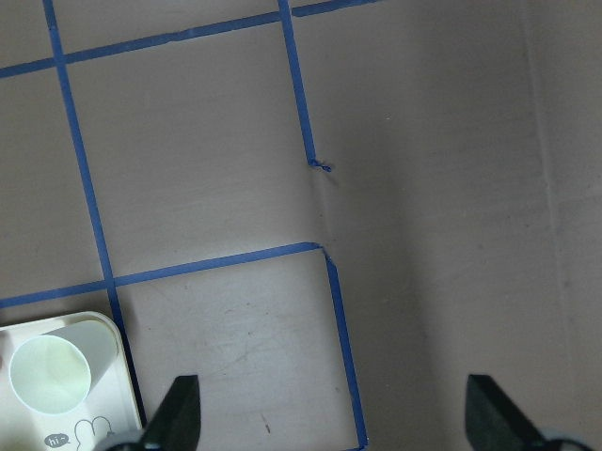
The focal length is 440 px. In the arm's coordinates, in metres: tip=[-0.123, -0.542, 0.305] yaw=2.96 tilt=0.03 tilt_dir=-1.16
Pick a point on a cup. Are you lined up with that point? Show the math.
Cup: pixel (55, 368)
Going straight down, the gripper lands at: (320, 258)
Error right in the picture ~ -0.271 m
Error up in the picture ~ -0.107 m
Picture right, in the arm's axes = (cos(yaw), sin(yaw)) = (cos(2.96), sin(2.96)) = (-0.984, 0.181)
Picture up, in the arm's axes = (-sin(yaw), cos(yaw)) = (-0.181, -0.984)
Move = error right * picture right + error up * picture up = -0.271 * (-0.984, 0.181) + (-0.107) * (-0.181, -0.984) = (0.286, 0.056) m
Target = tip + move = (-0.123, -0.542) + (0.286, 0.056) = (0.163, -0.486) m
Length of the move = sqrt(0.286**2 + 0.056**2) = 0.291 m
Lined up (within 0.02 m)? 0.291 >= 0.02, so no
